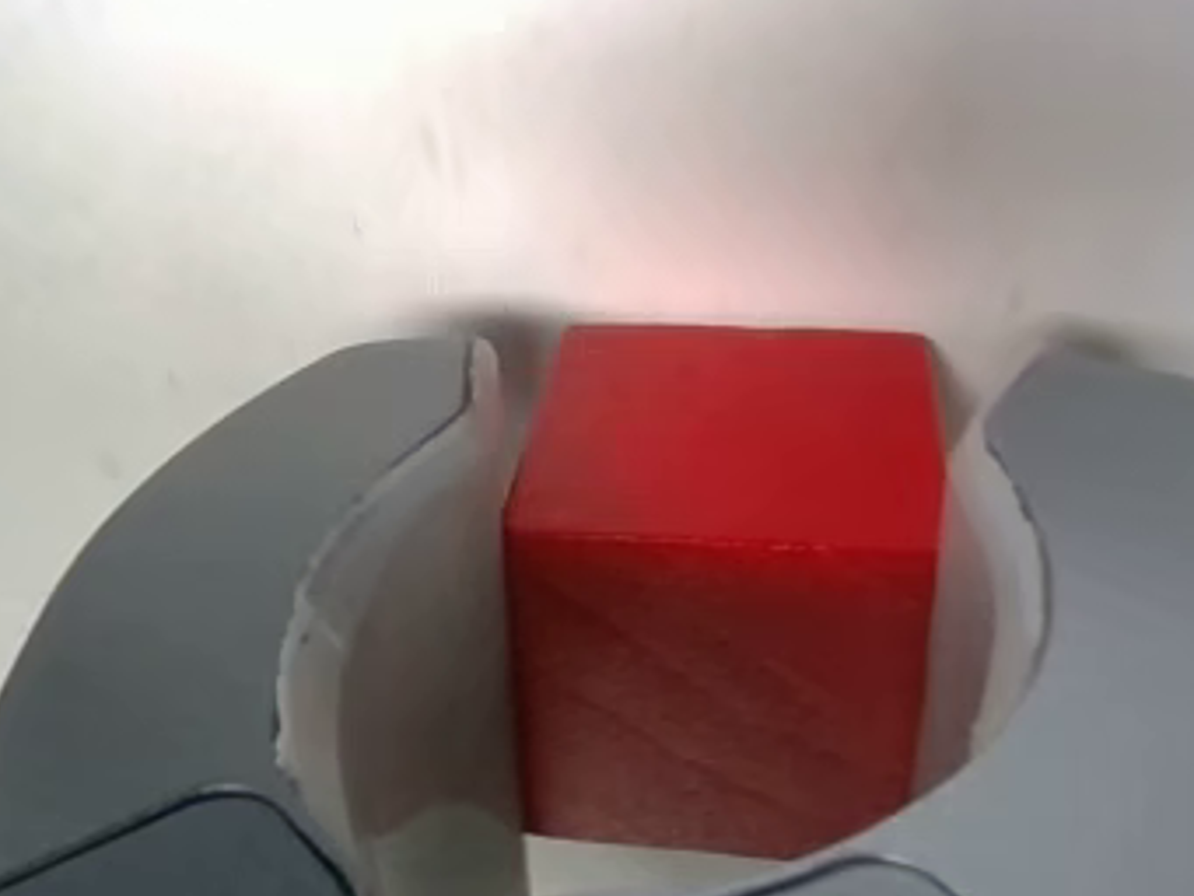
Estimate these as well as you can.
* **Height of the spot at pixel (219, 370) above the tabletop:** 0 millimeters
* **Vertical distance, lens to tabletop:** 140 millimeters
